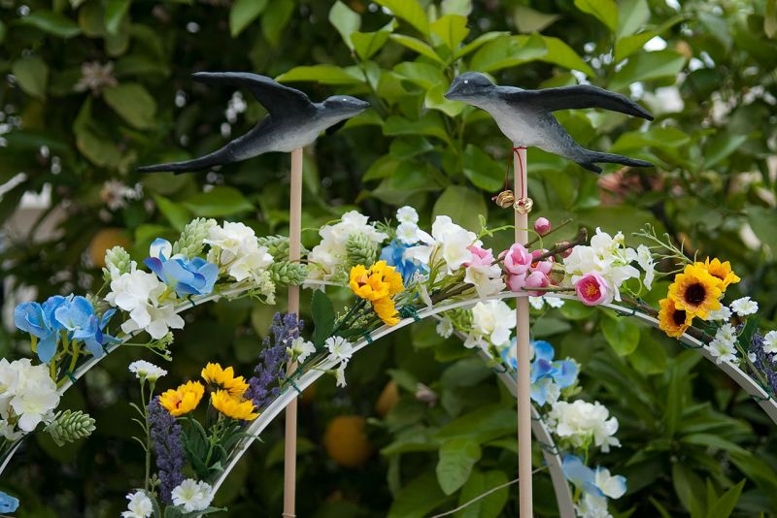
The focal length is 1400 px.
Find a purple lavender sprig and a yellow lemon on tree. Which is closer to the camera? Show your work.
Purple lavender sprig: at (166, 448), depth ≈ 96.8 cm
Yellow lemon on tree: at (348, 440), depth ≈ 152.0 cm
Comparison: 96.8 < 152.0
Closer to the camera: purple lavender sprig
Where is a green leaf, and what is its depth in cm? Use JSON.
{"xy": [321, 75], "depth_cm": 131.9}
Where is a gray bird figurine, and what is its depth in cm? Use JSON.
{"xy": [274, 126], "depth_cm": 106.7}
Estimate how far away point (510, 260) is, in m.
1.021
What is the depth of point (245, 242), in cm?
102.9
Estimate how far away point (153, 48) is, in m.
1.533
